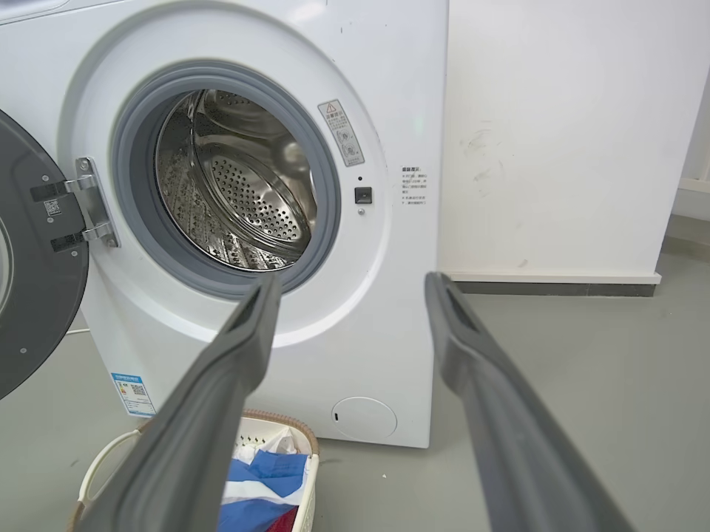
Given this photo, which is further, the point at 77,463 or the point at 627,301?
the point at 627,301

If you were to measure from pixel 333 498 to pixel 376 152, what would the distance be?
1.808 ft

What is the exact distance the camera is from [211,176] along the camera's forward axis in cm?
87.8

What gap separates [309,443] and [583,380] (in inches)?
24.55

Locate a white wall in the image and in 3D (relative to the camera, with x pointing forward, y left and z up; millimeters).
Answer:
[579,148], at (928, -569, 300)

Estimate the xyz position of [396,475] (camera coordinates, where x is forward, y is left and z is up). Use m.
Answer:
(0.632, -0.071, -0.363)

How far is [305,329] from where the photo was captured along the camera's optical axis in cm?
57.6

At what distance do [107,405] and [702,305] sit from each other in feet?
5.155

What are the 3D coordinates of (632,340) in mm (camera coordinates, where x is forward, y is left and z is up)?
(908, -689, -187)

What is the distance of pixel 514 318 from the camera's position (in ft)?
3.366

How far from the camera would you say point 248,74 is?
0.433 m

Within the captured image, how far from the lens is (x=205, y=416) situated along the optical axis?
69mm

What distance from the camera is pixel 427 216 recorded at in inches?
17.83

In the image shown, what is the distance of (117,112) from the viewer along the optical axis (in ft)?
1.575

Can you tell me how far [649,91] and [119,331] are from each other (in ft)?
4.090

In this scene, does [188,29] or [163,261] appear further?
[163,261]

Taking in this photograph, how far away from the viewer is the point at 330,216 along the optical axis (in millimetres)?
494

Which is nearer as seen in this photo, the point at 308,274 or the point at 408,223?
the point at 408,223
